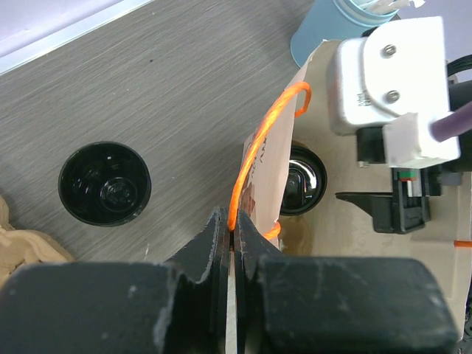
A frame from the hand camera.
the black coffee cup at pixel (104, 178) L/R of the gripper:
Left
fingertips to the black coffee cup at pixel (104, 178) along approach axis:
6.1 inches
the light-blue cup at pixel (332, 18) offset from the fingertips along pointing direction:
14.1 inches
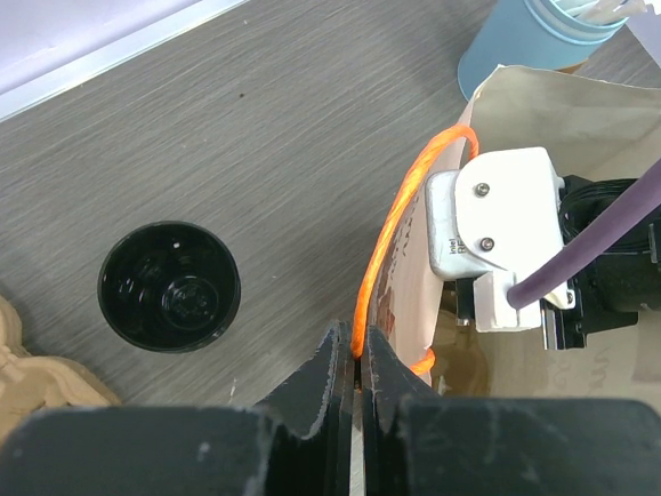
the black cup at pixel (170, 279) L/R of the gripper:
Left
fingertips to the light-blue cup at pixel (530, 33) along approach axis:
13.7 inches
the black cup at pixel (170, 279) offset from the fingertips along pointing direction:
6.2 inches
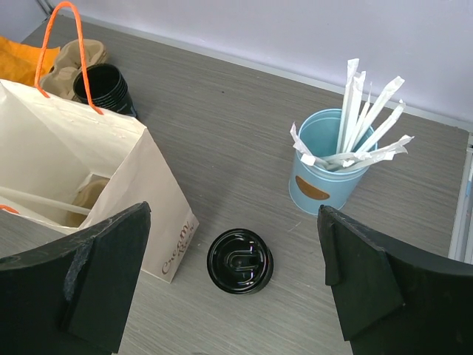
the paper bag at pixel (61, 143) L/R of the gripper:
Left
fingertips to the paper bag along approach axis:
8.7 inches
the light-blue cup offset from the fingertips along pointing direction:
6.8 inches
